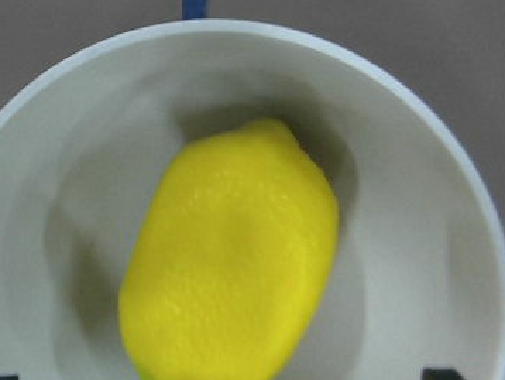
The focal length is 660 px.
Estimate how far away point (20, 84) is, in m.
0.244
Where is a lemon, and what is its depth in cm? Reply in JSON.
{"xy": [229, 267], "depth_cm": 18.1}
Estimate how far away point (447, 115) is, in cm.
23.0
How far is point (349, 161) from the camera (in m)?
0.209
